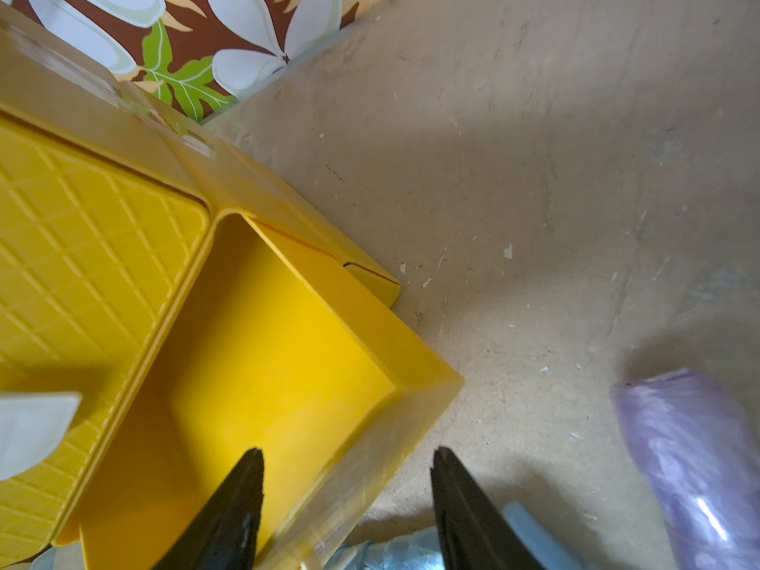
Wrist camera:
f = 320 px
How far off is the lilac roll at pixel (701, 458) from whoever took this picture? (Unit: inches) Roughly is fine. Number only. 5
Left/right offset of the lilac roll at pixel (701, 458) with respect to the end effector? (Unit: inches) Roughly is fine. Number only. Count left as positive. -5
